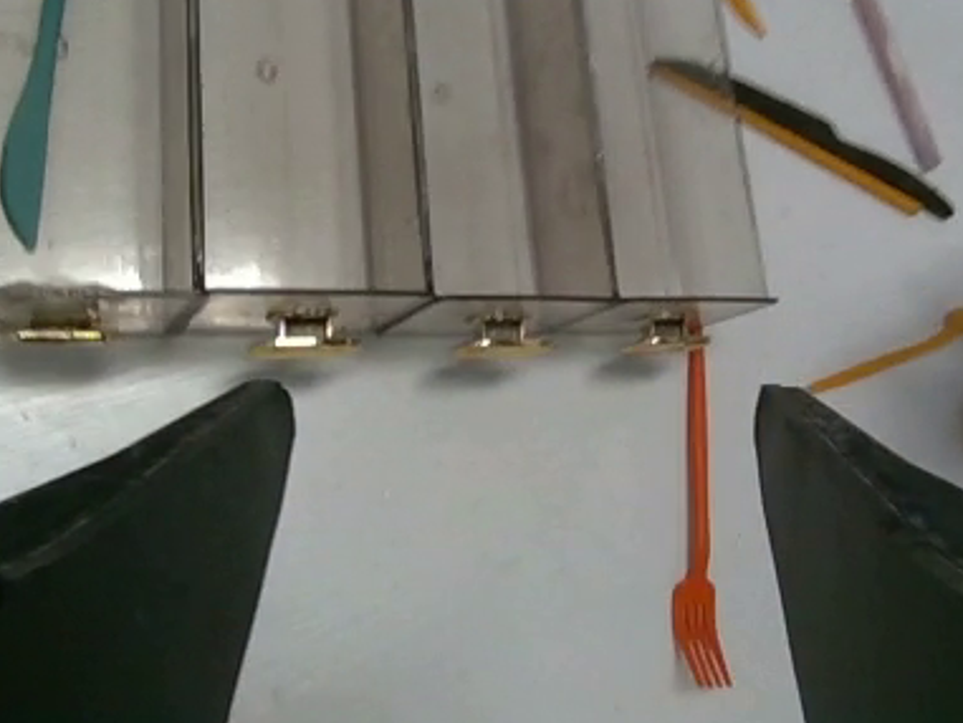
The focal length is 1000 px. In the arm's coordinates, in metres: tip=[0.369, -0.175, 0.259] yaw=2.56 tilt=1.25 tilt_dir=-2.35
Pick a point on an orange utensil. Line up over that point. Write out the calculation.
Orange utensil: at (693, 595)
Spot straight below the gripper: (194, 524)
Gap right in the image ≈ 0.218 m
Gap up in the image ≈ -0.022 m
Image right, in the arm's axes = (cos(yaw), sin(yaw)) = (cos(2.56), sin(2.56)) = (-0.836, 0.549)
Image up, in the arm's axes = (-sin(yaw), cos(yaw)) = (-0.549, -0.836)
Move = gap right × image right + gap up × image up = 0.218 × (-0.836, 0.549) + (-0.022) × (-0.549, -0.836) = (-0.170, 0.138) m
Goal = tip + move = (0.369, -0.175) + (-0.170, 0.138) = (0.199, -0.037) m
Distance to move = √((-0.170)² + 0.138²) = 0.219 m
Lined up already (within 0.02 m)? 0.219 ≥ 0.02, so no
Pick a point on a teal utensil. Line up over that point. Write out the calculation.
Teal utensil: at (26, 145)
Spot straight below the gripper: (194, 524)
Gap right in the image ≈ -0.074 m
Gap up in the image ≈ 0.129 m
Image right, in the arm's axes = (cos(yaw), sin(yaw)) = (cos(2.56), sin(2.56)) = (-0.836, 0.549)
Image up, in the arm's axes = (-sin(yaw), cos(yaw)) = (-0.549, -0.836)
Move = gap right × image right + gap up × image up = -0.074 × (-0.836, 0.549) + 0.129 × (-0.549, -0.836) = (-0.009, -0.148) m
Goal = tip + move = (0.369, -0.175) + (-0.009, -0.148) = (0.360, -0.323) m
Distance to move = √((-0.009)² + (-0.148)²) = 0.148 m
Lined up already (within 0.02 m)? 0.148 ≥ 0.02, so no
